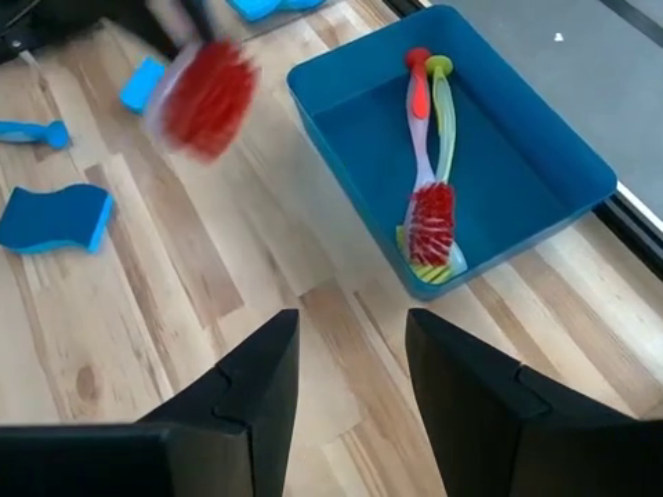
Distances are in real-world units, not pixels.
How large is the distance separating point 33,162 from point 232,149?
22.7cm

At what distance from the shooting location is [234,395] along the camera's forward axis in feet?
0.209

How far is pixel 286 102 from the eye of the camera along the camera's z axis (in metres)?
0.497

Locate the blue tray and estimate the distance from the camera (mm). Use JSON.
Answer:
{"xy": [529, 126], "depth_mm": 418}

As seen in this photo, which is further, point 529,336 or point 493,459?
point 529,336

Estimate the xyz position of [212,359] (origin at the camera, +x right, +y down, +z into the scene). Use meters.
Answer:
(-0.104, 0.097, 0.385)

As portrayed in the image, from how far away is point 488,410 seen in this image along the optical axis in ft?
0.220

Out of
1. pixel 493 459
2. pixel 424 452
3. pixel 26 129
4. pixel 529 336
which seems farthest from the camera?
pixel 26 129

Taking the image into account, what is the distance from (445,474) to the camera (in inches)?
3.33

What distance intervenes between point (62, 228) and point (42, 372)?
0.138 m

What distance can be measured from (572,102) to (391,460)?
61.94 inches

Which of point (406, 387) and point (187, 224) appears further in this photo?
point (187, 224)

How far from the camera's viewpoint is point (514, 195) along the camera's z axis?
430mm

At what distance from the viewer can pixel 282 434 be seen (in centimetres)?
8.1

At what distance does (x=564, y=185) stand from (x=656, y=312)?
130mm

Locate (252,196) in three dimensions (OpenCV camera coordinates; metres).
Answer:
(-0.080, -0.052, 0.450)

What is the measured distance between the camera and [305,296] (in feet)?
1.326

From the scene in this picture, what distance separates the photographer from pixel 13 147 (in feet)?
1.627
